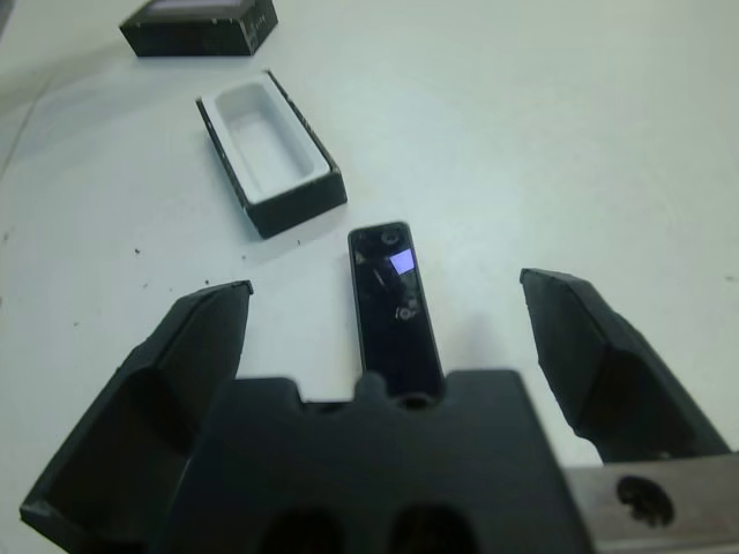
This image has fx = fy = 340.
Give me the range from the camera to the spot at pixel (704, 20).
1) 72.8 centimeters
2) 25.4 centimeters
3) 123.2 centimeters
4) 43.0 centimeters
2) 25.4 centimeters
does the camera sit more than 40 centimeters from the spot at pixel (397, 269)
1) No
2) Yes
1) No
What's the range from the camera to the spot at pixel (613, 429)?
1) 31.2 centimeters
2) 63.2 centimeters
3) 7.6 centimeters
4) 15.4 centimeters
3) 7.6 centimeters
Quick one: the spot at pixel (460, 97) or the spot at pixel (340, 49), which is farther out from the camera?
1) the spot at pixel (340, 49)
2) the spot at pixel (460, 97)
1) the spot at pixel (340, 49)
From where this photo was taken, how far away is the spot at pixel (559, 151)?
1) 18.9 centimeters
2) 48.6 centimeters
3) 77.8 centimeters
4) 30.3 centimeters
1) 18.9 centimeters
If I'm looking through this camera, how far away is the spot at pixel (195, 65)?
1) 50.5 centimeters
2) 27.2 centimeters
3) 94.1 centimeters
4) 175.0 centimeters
2) 27.2 centimeters
